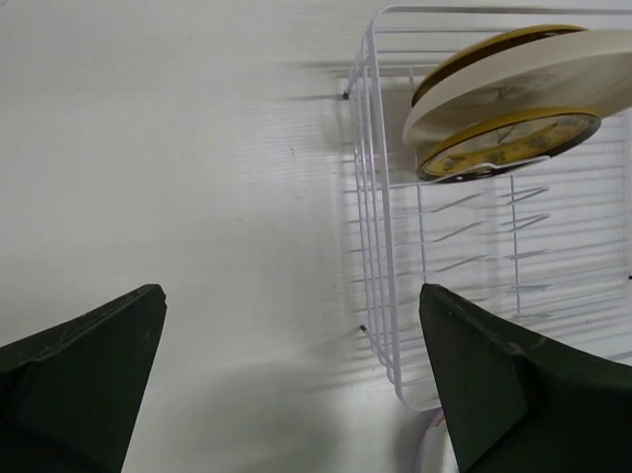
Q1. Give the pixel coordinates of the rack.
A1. (376,197)

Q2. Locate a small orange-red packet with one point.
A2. not in view

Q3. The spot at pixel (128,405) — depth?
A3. around 0.120 m

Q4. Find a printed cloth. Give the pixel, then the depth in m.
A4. no printed cloth in this image

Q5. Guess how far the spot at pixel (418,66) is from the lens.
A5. around 0.436 m

